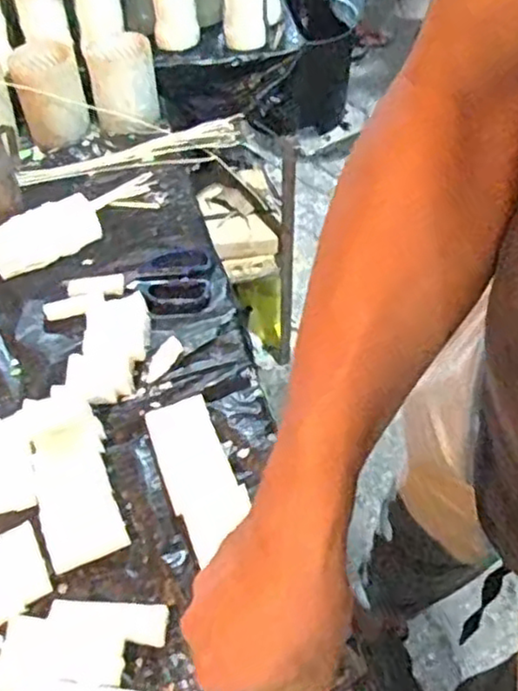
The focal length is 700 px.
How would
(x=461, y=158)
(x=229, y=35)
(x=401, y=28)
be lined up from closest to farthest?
(x=461, y=158) → (x=229, y=35) → (x=401, y=28)

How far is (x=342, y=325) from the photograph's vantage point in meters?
0.35

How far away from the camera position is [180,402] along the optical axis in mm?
670

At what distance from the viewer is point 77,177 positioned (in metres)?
0.92

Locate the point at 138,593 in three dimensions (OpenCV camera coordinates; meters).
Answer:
(-0.096, 0.195, 0.575)

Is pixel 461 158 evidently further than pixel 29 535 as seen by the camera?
No

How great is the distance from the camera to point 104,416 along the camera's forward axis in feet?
2.23

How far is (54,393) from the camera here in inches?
27.12

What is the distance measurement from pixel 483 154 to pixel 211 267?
0.48 metres

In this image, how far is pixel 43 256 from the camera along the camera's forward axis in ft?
2.63

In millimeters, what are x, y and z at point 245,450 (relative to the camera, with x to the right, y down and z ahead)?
(-12, 94, 648)

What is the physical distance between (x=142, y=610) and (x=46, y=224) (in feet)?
1.50

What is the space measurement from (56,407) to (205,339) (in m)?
0.16

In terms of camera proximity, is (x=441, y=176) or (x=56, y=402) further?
(x=56, y=402)

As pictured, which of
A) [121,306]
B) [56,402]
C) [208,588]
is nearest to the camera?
[208,588]

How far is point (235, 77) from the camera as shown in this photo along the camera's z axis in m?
1.02

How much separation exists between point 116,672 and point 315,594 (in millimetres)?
258

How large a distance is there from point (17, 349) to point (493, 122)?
1.833 feet

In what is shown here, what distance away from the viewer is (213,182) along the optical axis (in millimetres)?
1387

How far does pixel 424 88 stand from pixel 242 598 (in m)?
0.27

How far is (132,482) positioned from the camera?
0.64 m

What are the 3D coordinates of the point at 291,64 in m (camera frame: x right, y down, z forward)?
(0.050, -0.427, 1.023)

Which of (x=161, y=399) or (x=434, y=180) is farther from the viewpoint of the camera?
(x=161, y=399)
